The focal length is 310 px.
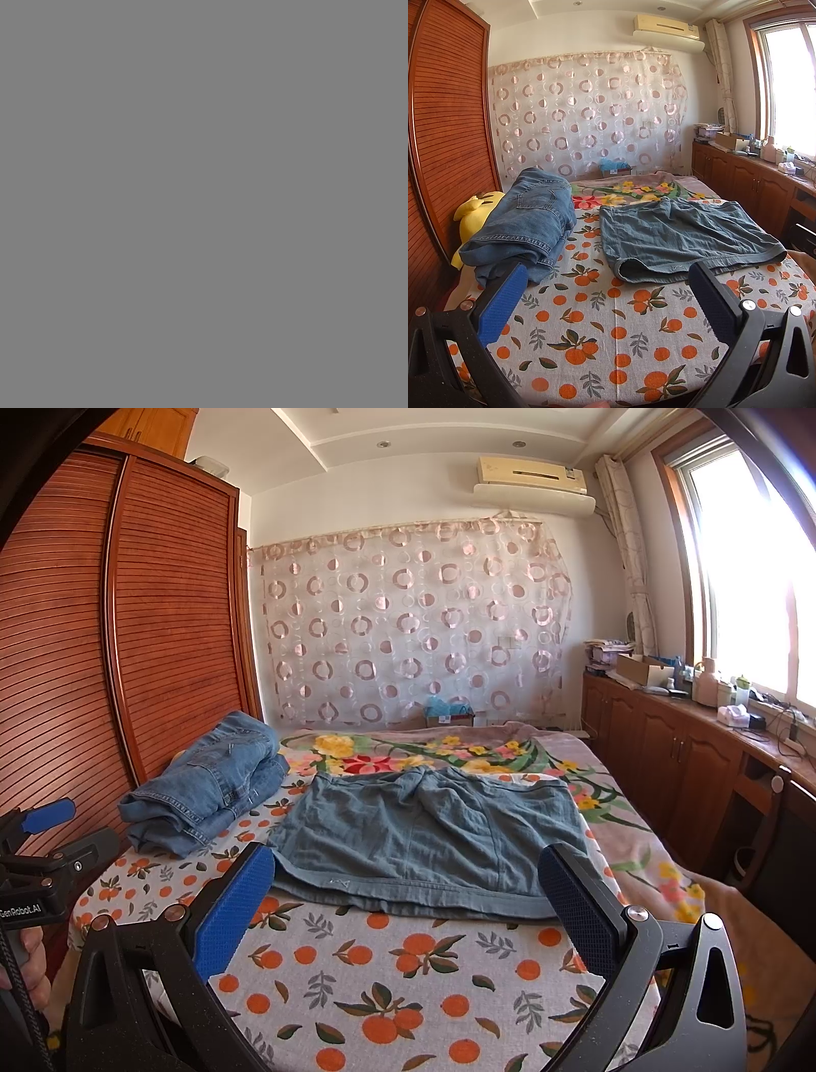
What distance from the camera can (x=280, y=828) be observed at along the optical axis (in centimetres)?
36.7

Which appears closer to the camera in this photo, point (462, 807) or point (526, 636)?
point (462, 807)

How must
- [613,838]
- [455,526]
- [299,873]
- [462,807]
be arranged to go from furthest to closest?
[455,526], [613,838], [462,807], [299,873]

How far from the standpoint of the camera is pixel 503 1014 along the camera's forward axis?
0.149m

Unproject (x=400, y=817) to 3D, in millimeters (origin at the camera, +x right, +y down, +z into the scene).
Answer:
(-5, 71, 384)

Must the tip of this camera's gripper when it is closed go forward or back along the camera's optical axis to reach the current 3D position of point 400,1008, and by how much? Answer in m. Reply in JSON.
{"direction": "forward", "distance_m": 0.033}

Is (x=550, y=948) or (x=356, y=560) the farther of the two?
(x=356, y=560)

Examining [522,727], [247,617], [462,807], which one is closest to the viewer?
[462,807]

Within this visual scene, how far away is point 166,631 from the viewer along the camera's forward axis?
84.1cm

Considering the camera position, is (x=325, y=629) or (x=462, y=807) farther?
(x=325, y=629)

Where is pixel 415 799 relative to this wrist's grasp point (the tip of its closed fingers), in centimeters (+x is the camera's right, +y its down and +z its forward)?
(1.2, 1.8, 29.6)

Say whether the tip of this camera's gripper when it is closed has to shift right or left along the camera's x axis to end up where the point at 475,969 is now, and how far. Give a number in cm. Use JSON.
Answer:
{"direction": "right", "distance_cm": 4.9}

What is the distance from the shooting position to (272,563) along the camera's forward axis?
196.0cm

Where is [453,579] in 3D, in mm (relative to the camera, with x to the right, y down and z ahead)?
(331, -1217, 1892)

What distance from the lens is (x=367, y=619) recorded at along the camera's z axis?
206.1 cm

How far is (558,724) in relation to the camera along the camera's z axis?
2.099m

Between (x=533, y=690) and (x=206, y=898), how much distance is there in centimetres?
225.9

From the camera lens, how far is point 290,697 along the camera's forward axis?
2.341 meters

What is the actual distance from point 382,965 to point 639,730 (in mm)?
1728

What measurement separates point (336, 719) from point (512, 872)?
2.202 m

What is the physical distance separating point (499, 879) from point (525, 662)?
203.0cm

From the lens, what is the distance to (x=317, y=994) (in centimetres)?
17.2

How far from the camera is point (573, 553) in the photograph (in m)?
1.677

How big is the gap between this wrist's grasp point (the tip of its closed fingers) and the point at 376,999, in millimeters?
133

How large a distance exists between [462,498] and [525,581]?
773 millimetres

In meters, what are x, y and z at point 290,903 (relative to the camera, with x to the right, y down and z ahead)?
(-0.104, 0.133, 0.257)

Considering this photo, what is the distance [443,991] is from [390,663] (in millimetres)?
2153
